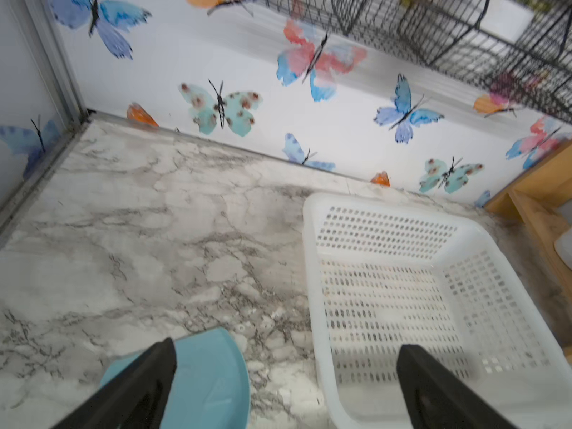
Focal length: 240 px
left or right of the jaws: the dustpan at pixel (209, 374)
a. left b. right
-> a
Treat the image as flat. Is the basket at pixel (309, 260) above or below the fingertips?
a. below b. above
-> b
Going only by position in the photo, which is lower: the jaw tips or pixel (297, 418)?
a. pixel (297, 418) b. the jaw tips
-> a
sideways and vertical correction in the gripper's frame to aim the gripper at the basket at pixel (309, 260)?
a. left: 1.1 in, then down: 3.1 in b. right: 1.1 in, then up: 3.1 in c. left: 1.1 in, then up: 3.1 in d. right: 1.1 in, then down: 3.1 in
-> d
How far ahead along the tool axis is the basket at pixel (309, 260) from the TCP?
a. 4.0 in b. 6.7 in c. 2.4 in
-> b
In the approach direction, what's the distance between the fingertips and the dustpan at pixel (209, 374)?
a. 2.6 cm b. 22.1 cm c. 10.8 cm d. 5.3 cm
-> c
